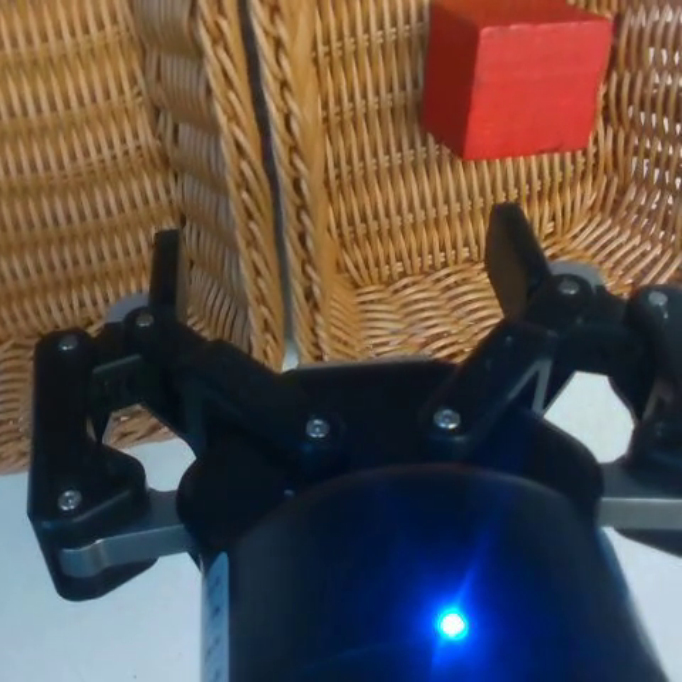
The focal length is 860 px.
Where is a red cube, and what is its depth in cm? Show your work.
Pixel: (515, 74)
Edges: (424, 80), (603, 80)
Span in the image = 603 − 424 = 179 px
Actual span ≈ 6.9 cm
Depth = focal length × actual span / span in the image = 860 × 6.9 / 179 = 33.2 cm
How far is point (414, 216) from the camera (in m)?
0.400
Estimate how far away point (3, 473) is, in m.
0.382
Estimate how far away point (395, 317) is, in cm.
40.7
